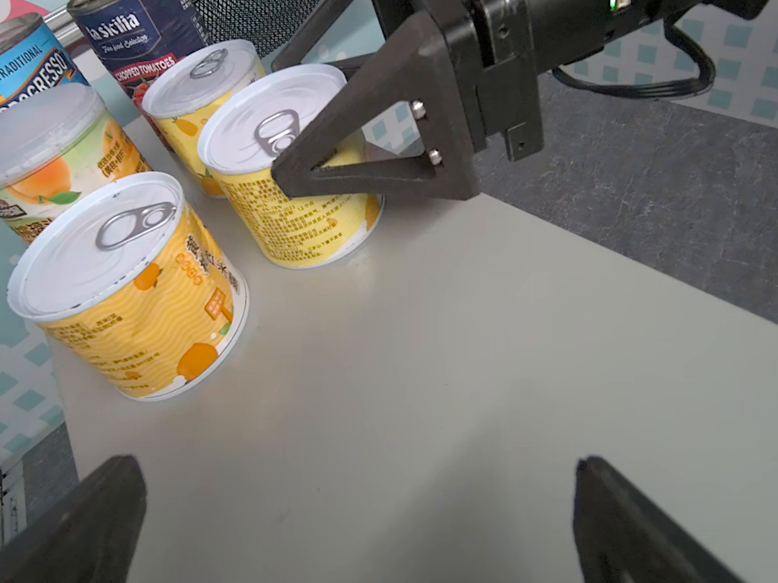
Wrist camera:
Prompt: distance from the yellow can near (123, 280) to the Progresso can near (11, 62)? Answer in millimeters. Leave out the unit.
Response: 176

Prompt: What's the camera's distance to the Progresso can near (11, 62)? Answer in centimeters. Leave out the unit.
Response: 24.2

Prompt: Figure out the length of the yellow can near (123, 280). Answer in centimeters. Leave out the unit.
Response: 9.4

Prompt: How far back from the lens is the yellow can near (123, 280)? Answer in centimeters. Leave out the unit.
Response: 15.3

